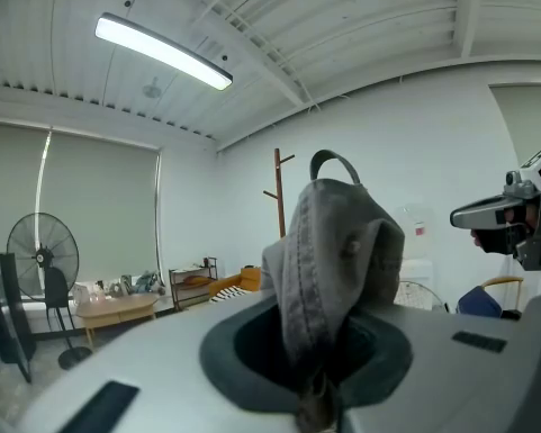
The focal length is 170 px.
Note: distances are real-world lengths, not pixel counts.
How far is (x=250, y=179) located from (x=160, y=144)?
153.8cm

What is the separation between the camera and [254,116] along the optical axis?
2.32m

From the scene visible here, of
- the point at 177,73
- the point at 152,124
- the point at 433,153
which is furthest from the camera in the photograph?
the point at 152,124

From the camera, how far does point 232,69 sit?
143.7 cm

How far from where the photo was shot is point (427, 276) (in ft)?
3.15

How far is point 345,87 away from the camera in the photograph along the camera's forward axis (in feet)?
4.73

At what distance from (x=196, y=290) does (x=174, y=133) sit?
8.217 ft

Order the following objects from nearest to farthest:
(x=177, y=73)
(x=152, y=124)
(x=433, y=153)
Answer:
(x=433, y=153) < (x=177, y=73) < (x=152, y=124)

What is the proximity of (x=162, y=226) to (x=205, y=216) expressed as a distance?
2.375ft

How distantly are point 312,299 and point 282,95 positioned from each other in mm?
2417

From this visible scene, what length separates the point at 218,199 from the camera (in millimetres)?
3114

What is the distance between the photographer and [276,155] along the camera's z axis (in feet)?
3.27

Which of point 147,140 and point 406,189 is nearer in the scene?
point 406,189

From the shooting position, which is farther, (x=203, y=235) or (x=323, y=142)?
(x=203, y=235)

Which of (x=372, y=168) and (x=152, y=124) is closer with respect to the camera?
(x=372, y=168)

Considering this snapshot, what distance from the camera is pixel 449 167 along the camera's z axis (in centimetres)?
98.5

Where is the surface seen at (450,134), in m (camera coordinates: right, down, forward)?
(1.648, -0.763, 0.943)

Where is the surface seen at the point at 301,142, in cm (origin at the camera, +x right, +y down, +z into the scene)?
(38.8, -96.0, 203.6)

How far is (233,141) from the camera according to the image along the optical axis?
2.71m

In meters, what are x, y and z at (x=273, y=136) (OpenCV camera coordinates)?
(0.027, -1.171, 2.344)

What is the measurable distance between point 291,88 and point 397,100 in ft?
3.87

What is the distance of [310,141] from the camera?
76.87 inches

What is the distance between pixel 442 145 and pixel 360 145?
83.7 cm
